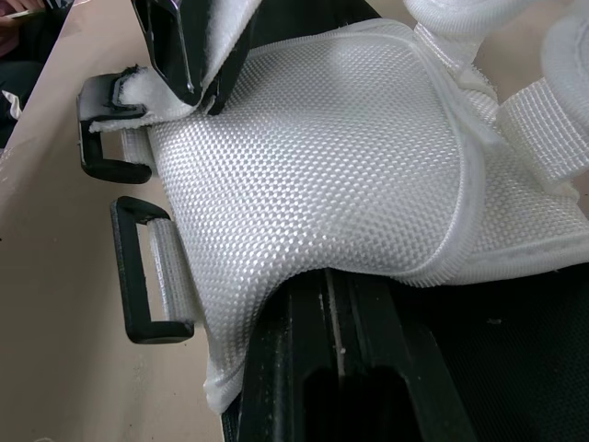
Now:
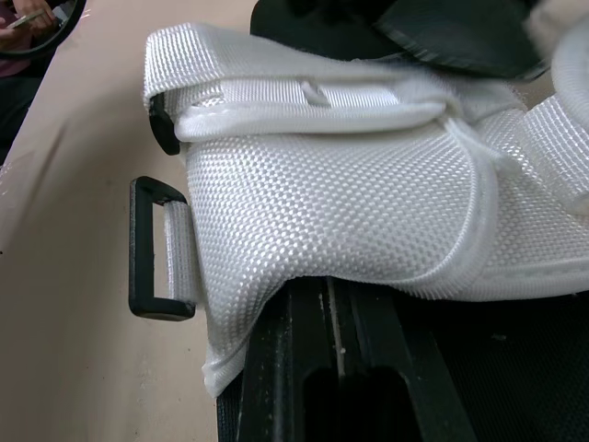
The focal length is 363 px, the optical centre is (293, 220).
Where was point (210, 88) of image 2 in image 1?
moved
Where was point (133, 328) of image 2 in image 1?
hidden
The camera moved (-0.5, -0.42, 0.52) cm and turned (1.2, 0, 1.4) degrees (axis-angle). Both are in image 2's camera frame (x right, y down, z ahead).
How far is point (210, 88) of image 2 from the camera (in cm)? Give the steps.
Match in image 1: it moved, so can't triangulate
Depth by eye ≈ 7.6 cm
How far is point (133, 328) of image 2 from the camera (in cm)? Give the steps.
Match in image 1: hidden, so can't triangulate
Depth by eye ≈ 12.7 cm
